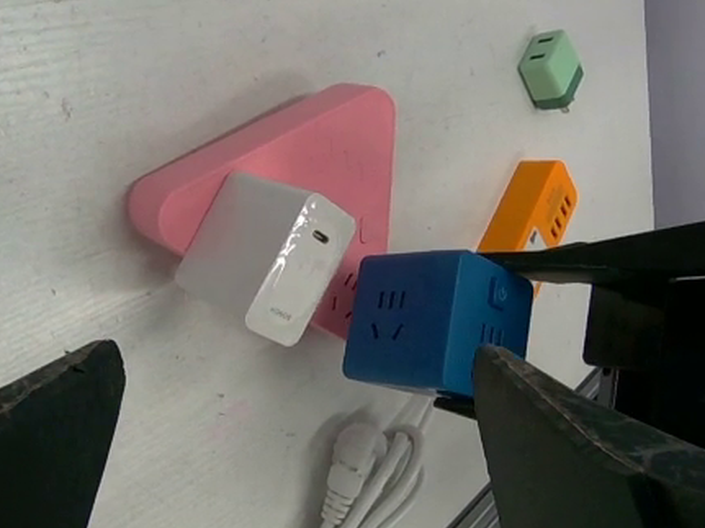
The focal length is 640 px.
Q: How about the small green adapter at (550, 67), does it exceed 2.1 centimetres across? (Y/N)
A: Y
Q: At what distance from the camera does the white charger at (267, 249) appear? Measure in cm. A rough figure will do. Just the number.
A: 23
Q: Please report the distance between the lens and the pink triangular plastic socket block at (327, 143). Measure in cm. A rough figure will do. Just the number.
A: 30
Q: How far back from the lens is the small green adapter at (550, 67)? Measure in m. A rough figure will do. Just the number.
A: 0.47
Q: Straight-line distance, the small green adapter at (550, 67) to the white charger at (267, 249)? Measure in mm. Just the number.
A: 338
